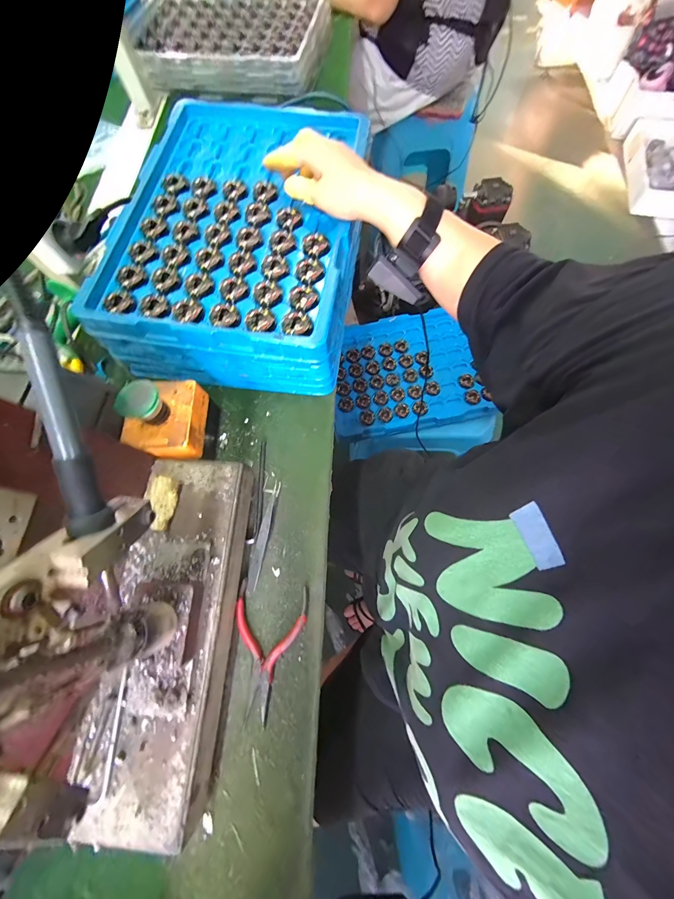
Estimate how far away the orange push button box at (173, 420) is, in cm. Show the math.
Edges: (117, 412), (218, 412)
Actual span ~ 10.9 cm
Span in pixels = 218 - 117 = 101 px
Focal length ~ 310 px
Depth = focal length * actual span / span in pixels = 310 * 10.9 / 101 = 33.5 cm
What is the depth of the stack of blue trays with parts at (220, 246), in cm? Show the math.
Edges: (73, 300), (351, 298)
Actual span ~ 36.0 cm
Span in pixels = sqrt((351 - 73)**2 + (300 - 298)**2) = 278 px
Depth = focal length * actual span / span in pixels = 310 * 36.0 / 278 = 40.1 cm
